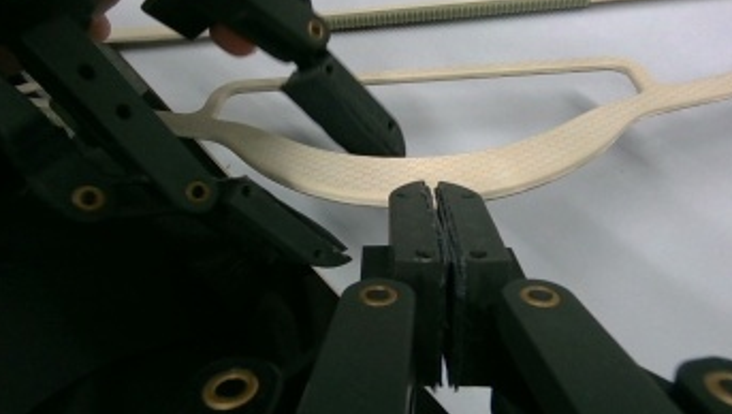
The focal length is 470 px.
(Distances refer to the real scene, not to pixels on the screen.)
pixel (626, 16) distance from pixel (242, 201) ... 180 millimeters
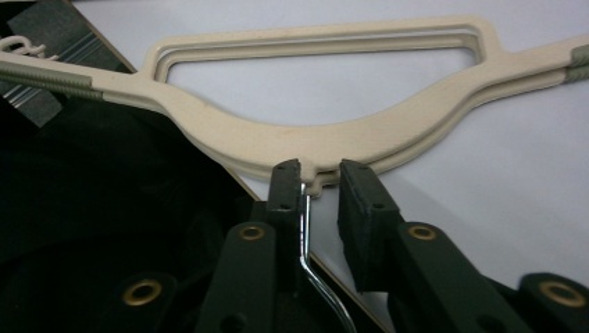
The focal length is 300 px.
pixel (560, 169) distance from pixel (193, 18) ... 179 millimeters
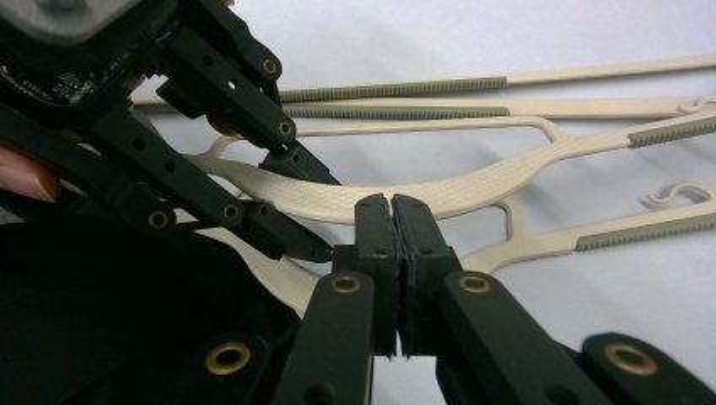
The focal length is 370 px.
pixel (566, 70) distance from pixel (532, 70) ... 19 millimeters
